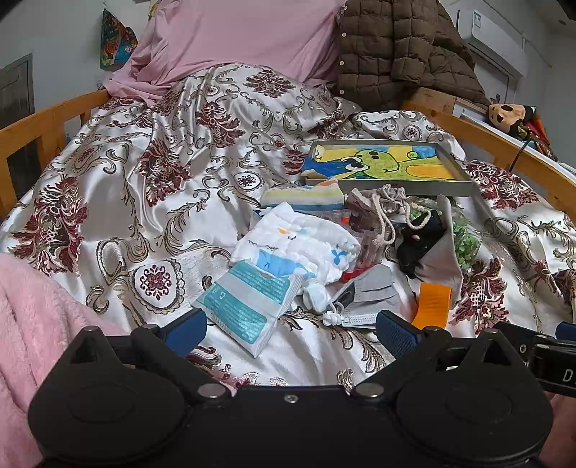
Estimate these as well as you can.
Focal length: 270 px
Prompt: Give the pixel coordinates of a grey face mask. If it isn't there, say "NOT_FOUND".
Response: (x=374, y=298)

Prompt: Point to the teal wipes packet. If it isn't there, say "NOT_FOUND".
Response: (x=248, y=302)

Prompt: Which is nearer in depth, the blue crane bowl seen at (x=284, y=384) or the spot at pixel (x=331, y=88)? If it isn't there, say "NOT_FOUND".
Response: NOT_FOUND

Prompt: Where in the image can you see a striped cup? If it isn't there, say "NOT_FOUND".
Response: NOT_FOUND

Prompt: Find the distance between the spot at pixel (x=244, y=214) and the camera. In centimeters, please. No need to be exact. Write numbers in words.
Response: forty-one centimetres

